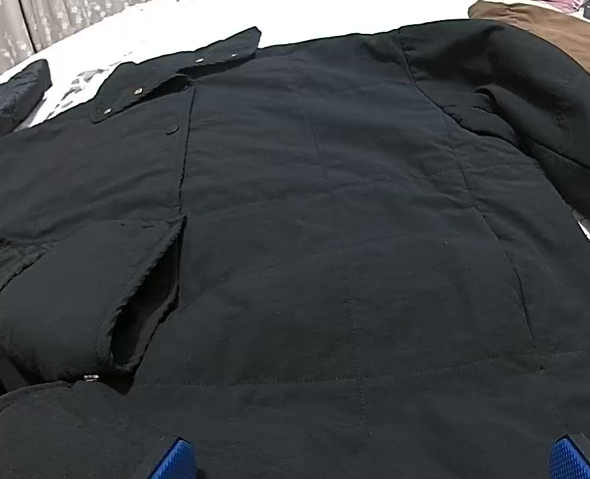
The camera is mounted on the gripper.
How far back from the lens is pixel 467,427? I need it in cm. 17.4
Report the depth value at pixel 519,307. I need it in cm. 22.2
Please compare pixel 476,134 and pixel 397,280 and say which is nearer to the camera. pixel 397,280
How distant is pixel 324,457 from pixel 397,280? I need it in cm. 11.4
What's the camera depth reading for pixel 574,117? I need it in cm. 30.1
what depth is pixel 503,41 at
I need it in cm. 36.3
